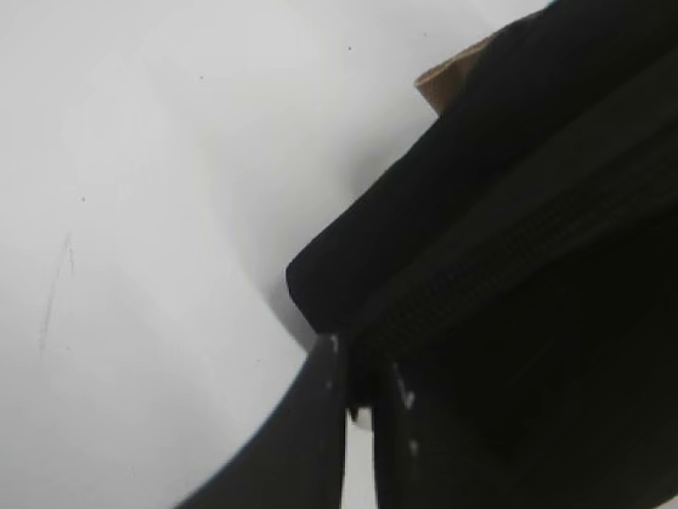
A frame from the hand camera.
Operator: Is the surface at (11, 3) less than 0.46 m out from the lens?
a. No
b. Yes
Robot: b. Yes
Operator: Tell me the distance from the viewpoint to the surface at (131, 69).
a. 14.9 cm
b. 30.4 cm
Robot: b. 30.4 cm
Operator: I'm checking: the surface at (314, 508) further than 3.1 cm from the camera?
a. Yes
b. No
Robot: a. Yes
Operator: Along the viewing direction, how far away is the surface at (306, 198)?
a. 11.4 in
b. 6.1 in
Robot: a. 11.4 in
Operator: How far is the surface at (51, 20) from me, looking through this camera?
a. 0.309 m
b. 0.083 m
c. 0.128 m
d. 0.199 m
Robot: a. 0.309 m
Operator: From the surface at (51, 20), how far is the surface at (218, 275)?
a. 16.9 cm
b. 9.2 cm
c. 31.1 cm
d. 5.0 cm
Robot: a. 16.9 cm
